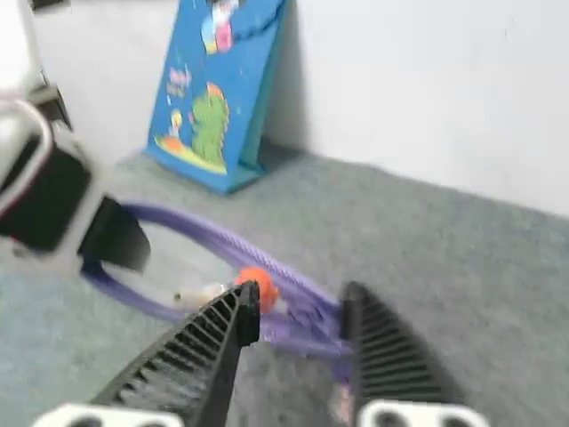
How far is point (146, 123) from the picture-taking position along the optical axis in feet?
2.81

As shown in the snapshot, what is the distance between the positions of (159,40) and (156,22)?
2.8 cm

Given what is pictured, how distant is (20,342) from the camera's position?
369mm

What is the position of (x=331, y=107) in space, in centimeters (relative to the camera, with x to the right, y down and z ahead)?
(4.9, -14.1, 52.9)

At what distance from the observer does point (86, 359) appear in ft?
1.13

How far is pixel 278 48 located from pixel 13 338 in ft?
1.38

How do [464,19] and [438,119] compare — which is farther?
[438,119]

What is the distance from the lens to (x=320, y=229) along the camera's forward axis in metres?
0.45

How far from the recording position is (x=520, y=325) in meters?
0.32

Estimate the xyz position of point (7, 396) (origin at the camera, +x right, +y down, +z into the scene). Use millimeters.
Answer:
(-234, 149, 324)

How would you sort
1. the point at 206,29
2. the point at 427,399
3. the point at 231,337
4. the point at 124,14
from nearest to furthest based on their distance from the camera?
the point at 427,399, the point at 231,337, the point at 206,29, the point at 124,14

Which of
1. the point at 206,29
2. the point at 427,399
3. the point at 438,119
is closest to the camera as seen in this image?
the point at 427,399

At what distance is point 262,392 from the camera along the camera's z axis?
30.1 cm

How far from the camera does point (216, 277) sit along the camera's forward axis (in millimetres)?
405

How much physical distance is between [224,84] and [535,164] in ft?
1.22

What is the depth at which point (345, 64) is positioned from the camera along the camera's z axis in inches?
19.10

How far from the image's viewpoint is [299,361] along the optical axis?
0.32 meters

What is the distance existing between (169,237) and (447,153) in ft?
1.10

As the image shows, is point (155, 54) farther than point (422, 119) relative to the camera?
Yes

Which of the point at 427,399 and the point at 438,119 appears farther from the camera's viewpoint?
the point at 438,119

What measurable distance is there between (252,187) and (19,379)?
0.32 m

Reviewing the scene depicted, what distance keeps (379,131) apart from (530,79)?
0.565 feet

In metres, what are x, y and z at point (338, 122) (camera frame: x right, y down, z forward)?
(0.059, -0.123, 0.534)
